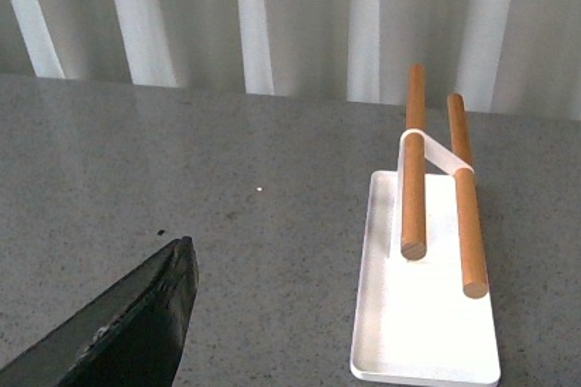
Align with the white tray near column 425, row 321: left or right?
I'd say right.
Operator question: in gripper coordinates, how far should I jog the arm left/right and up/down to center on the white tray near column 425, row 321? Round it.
You'd move 4cm to the right and 27cm down.
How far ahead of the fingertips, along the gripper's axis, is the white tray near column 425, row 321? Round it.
The white tray near column 425, row 321 is 23cm ahead.
